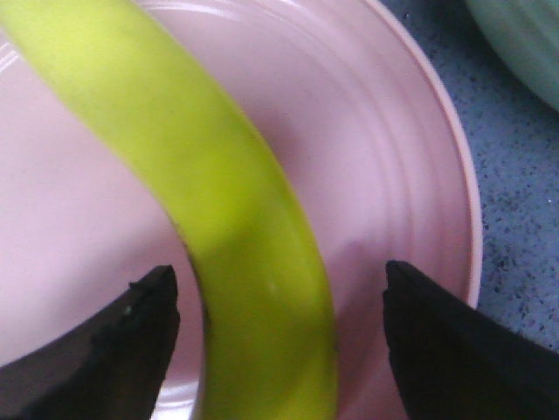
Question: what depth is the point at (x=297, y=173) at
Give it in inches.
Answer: Around 6.0 in.

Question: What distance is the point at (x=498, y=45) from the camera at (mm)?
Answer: Around 130 mm.

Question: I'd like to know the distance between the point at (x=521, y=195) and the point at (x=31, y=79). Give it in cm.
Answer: Around 18.1 cm.

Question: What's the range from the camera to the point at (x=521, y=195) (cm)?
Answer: Around 16.3 cm.

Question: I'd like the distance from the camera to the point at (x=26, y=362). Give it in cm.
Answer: Around 6.7 cm.

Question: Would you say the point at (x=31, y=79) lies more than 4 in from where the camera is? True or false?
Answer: True.

